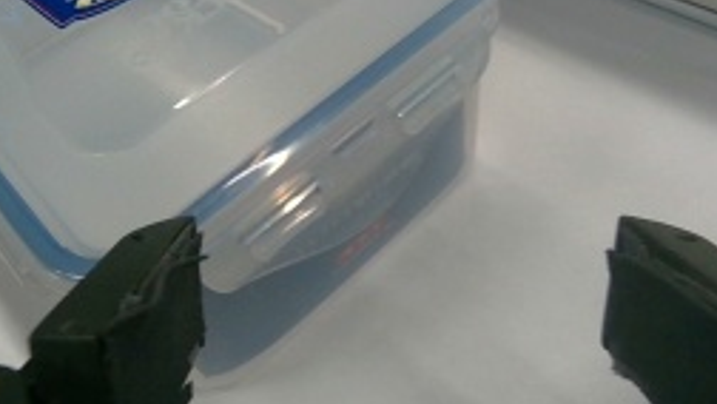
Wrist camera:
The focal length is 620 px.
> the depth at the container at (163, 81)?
14 cm
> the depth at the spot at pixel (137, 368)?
7 cm
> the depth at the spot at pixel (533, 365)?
16 cm
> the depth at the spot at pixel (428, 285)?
18 cm
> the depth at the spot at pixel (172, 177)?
13 cm
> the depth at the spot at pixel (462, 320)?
17 cm
